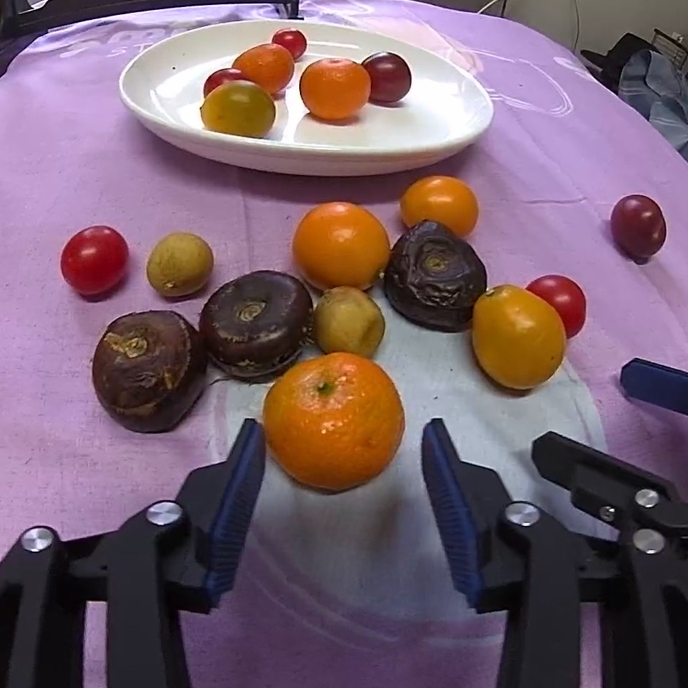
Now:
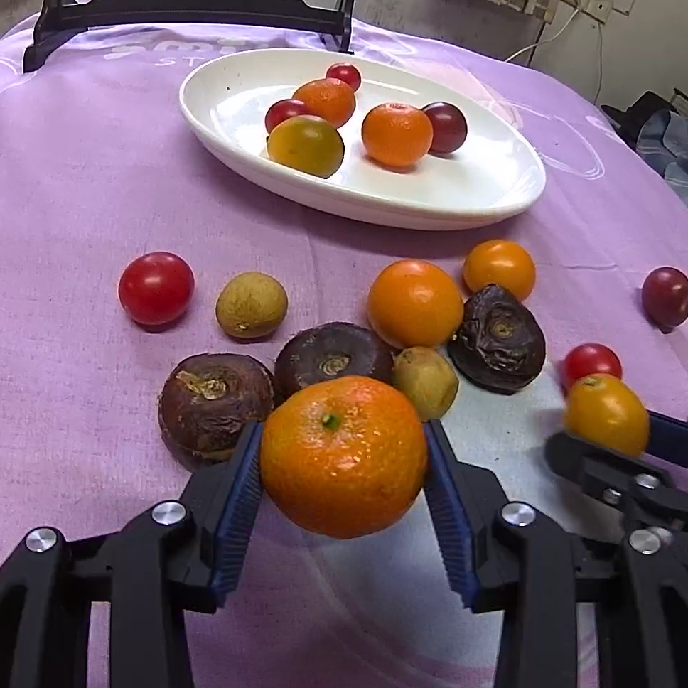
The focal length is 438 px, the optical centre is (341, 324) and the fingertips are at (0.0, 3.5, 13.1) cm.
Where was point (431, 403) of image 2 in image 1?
[351, 340]
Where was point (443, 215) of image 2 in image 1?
[378, 157]
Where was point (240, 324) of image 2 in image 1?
[167, 283]
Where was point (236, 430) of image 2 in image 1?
[151, 385]
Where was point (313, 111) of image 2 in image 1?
[247, 77]
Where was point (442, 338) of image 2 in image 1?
[368, 276]
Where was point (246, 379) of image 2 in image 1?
[164, 334]
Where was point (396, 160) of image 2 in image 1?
[334, 113]
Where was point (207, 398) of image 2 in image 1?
[129, 357]
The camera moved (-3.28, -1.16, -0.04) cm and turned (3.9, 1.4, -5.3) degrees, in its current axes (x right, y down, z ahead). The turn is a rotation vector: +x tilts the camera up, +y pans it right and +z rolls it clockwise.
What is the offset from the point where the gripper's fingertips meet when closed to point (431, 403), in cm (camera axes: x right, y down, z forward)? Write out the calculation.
Same point in image 1: (351, 340)
Lens distortion: small
Without the rotation = (351, 340) rotated by (-3.9, -1.4, 5.3) degrees = (337, 370)
Parallax in x = 337 - 431 = -94 px
Pixels from centre = 337 - 341 = -4 px
Depth = (focal length * move right - pixels from centre * move ahead) / parallax = (438 * (-3.28) - (-4) * (-0.04)) / (-94) = (-1436.64 - 0.16) / (-94) = -1436.8 / (-94) = 15.3 cm
Right of the camera = (x - centre x) * depth / focal length = (431 - 341) * 15.3 / 438 = 3.1 cm
Down from the camera = (y - centre y) * depth / focal length = (403 - 324) * 15.3 / 438 = 2.8 cm
From the fingertips = (right, down, depth) - fingertips = (3.1, 2.8, 15.3) - (0.0, 3.5, 13.1) = (3.1, -0.7, 2.2) cm
Would the fingertips close on that exact spot? no
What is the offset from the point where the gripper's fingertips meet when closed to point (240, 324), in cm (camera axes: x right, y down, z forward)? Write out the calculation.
Same point in image 1: (167, 283)
Lens distortion: too large to triangulate
Depth ≈ 16.1 cm
Right of the camera = (x - centre x) * depth / focal length = (240 - 341) * 16.1 / 438 = -3.7 cm
Down from the camera = (y - centre y) * depth / focal length = (324 - 324) * 16.1 / 438 = 0.0 cm
From the fingertips = (right, down, depth) - fingertips = (-3.7, 0.0, 16.1) - (0.0, 3.5, 13.1) = (-3.7, -3.5, 3.0) cm
Would the fingertips close on that exact spot? no
